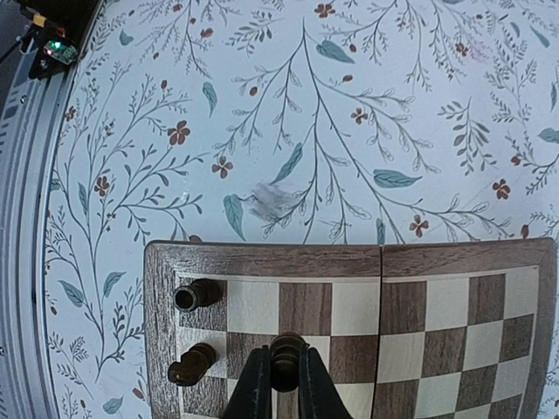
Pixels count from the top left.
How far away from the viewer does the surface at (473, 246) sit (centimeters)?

15.6 centimeters

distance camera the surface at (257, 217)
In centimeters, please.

19.5 centimeters

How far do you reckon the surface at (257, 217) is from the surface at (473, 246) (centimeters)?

14.1 centimeters

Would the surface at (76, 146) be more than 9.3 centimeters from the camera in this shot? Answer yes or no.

Yes

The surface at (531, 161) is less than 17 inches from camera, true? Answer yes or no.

Yes

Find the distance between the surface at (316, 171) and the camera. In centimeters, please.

19.7 centimeters

